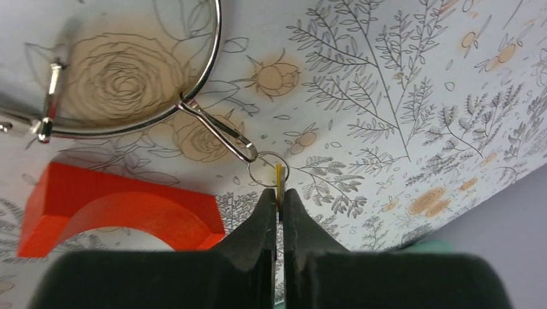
How far off is point (7, 88) from whoever took this picture? Answer in millimetres. Roughly is fine. Leave out the unit.
Answer:
94
Is point (534, 273) further back in the scene than point (270, 164)?
Answer:
Yes.
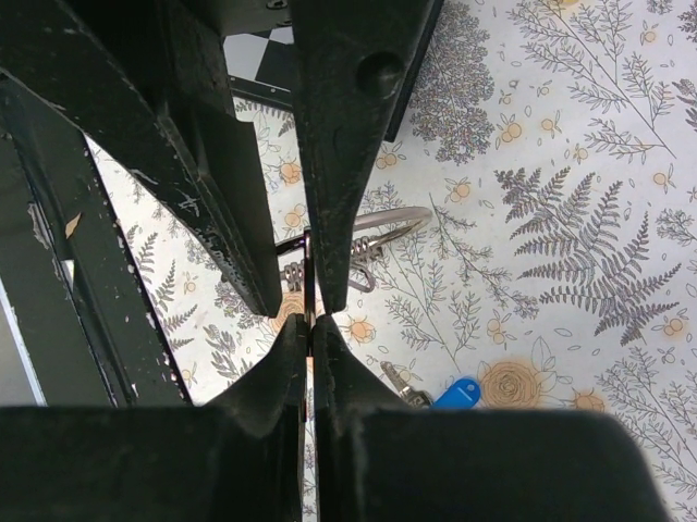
How far off is point (596, 374) from whoever took this picture? Answer in millimetres. Roughly is fine. Leave out the unit.
Answer:
354
Is point (64, 274) further back in the scene than point (259, 234)?
Answer:
Yes.
